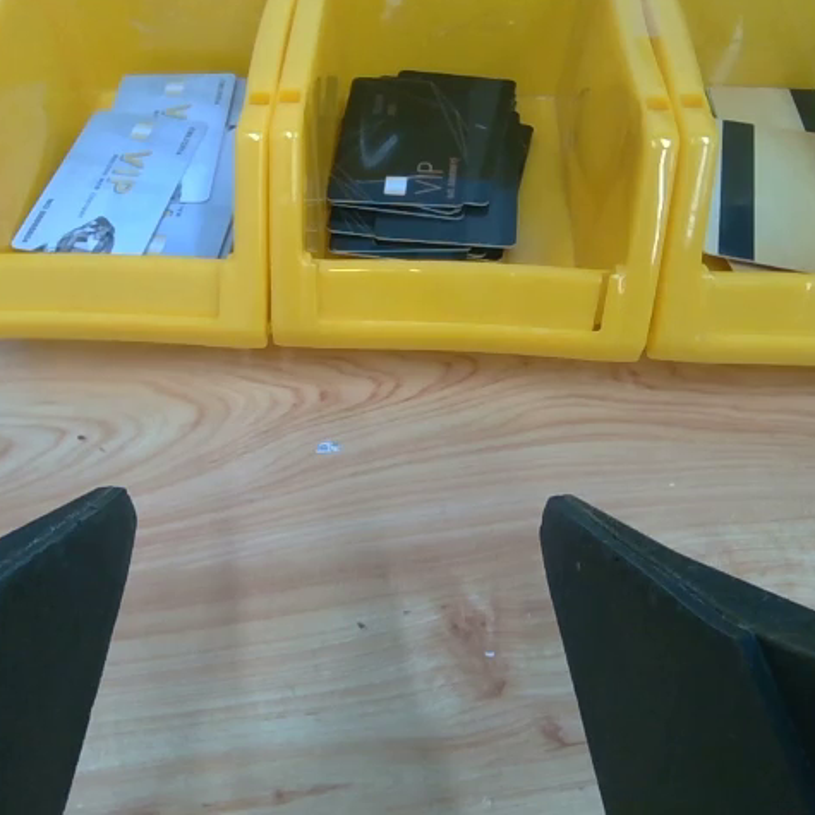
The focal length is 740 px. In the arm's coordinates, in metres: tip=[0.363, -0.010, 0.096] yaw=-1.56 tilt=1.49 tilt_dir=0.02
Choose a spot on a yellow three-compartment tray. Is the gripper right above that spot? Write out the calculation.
Yellow three-compartment tray: pixel (457, 318)
Spot straight below the gripper: (349, 637)
Error right in the image ~ 0.036 m
Error up in the image ~ 0.090 m
Image right, in the arm's axes = (cos(yaw), sin(yaw)) = (cos(-1.56), sin(-1.56)) = (0.011, -1.000)
Image up, in the arm's axes = (-sin(yaw), cos(yaw)) = (1.000, 0.011)
Move = error right * image right + error up * image up = 0.036 * (0.011, -1.000) + 0.090 * (1.000, 0.011) = (0.090, -0.035) m
New position = tip + move = (0.363, -0.010) + (0.090, -0.035) = (0.453, -0.045) m
Distance to move = sqrt(0.090**2 + (-0.035)**2) = 0.097 m
Lined up (within 0.02 m)? 0.097 >= 0.02, so no
